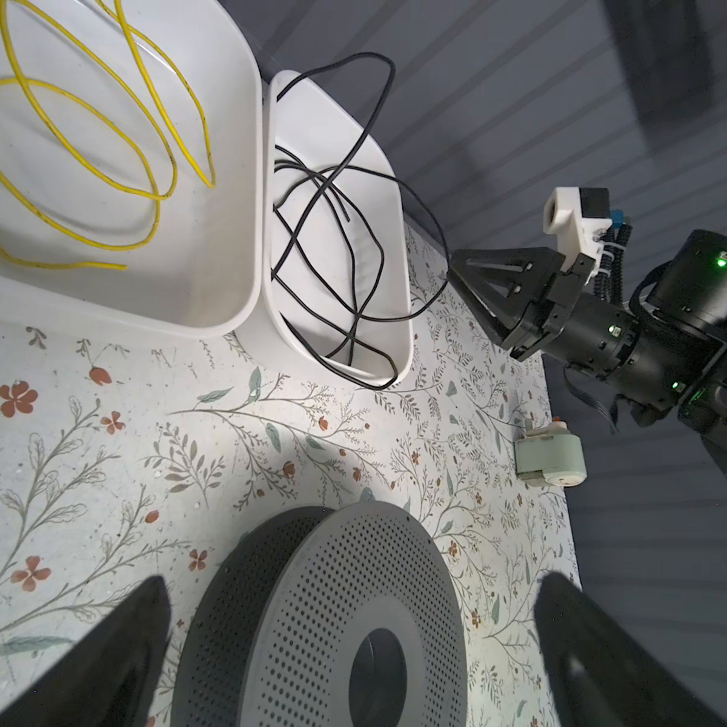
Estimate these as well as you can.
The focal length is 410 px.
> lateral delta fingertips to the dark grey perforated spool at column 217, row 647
left by 0.074 m
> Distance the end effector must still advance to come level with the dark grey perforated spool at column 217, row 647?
around 0.076 m
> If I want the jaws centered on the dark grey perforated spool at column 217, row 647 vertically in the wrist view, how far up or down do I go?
down by 0.145 m
